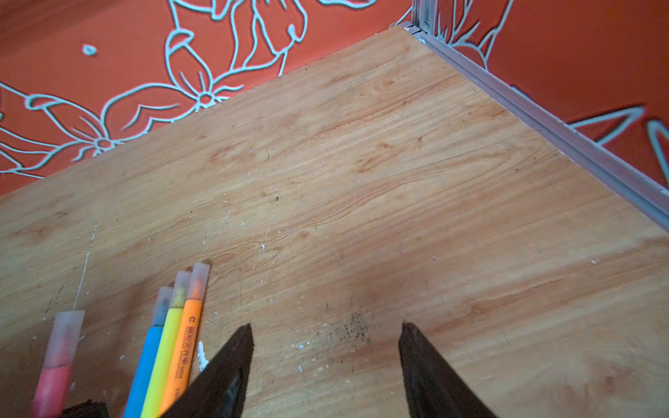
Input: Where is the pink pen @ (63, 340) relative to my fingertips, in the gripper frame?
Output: Left 19.4 cm, down 7.7 cm, forward 5.2 cm.
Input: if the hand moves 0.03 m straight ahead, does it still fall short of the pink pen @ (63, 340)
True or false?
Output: True.
